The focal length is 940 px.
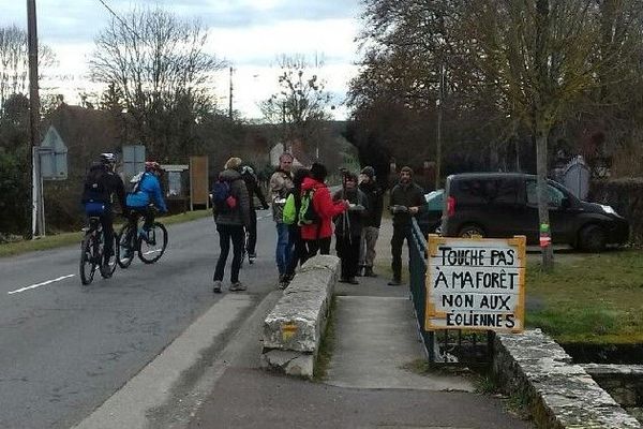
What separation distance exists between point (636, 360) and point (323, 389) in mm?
3283

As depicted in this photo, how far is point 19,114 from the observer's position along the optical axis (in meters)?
58.4

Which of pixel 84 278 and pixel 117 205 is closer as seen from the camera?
pixel 84 278

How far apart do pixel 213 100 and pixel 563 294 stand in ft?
160

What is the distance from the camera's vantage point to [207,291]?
1258cm

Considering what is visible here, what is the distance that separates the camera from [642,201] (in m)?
20.4

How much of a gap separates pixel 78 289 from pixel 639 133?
23.4 metres

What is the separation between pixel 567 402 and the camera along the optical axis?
18.4 ft

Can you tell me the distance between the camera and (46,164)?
24.7 meters

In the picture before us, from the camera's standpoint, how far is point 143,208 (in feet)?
50.2

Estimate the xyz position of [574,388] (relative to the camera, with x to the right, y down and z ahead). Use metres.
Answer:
(1.61, 1.10, 5.97)

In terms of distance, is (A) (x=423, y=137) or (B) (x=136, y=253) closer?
(B) (x=136, y=253)

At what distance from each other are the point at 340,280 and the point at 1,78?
57613mm

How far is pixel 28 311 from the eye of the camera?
425 inches

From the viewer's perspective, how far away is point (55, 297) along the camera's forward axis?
1191 cm

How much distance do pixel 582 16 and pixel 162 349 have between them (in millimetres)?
9084

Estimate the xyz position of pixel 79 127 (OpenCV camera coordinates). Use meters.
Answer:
(-16.05, -5.80, 62.59)

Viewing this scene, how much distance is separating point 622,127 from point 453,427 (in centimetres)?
3132

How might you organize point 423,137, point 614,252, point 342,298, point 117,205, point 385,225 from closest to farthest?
1. point 342,298
2. point 117,205
3. point 614,252
4. point 385,225
5. point 423,137

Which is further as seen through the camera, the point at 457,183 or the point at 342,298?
the point at 457,183

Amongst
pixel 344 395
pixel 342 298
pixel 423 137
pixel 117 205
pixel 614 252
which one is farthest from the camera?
pixel 423 137

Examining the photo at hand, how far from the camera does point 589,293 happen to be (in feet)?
40.9

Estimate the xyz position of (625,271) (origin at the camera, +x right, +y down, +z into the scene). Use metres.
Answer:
(4.92, 0.93, 15.27)
